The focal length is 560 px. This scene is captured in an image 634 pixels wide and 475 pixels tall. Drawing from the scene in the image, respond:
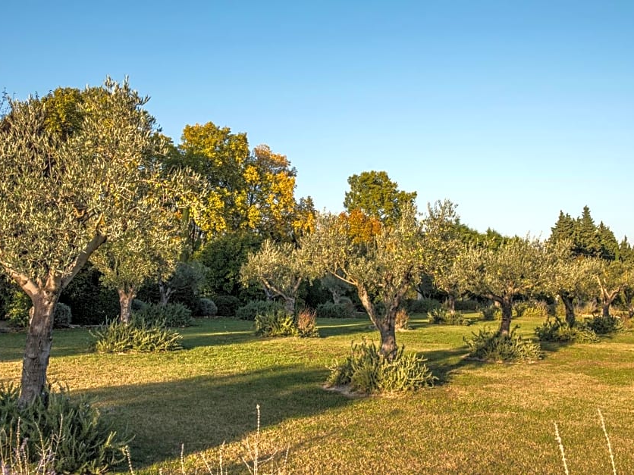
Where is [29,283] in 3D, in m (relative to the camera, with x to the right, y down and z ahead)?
(-4.60, 0.74, 8.86)

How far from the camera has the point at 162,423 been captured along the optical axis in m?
10.9

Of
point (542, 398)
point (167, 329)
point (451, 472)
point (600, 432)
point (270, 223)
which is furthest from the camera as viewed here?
point (270, 223)

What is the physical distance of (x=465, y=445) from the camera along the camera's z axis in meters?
9.91

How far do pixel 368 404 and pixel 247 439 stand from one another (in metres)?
4.59

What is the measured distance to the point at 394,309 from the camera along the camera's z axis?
54.2 feet

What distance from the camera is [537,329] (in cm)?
2951

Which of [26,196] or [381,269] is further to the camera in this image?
[381,269]

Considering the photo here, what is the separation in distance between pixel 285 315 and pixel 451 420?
17.8m

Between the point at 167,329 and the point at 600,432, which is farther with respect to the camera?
the point at 167,329

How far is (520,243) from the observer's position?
79.7ft

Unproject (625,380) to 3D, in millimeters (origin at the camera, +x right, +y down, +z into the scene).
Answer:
(9651, 4489, 17556)

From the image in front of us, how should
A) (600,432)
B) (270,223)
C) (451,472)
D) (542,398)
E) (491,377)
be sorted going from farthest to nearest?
(270,223) > (491,377) > (542,398) > (600,432) > (451,472)

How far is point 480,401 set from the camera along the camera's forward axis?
44.9ft

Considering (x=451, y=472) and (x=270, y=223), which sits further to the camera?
(x=270, y=223)

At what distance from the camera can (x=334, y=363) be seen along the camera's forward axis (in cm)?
1770

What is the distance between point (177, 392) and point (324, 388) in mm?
3931

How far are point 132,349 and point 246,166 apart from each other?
4044 centimetres

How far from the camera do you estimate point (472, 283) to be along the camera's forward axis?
2370cm

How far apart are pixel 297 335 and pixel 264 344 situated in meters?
3.62

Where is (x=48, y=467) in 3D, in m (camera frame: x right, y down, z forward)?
(-3.62, 3.11, 7.47)

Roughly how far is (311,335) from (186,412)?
17035mm

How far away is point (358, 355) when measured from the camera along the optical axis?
15.8 m
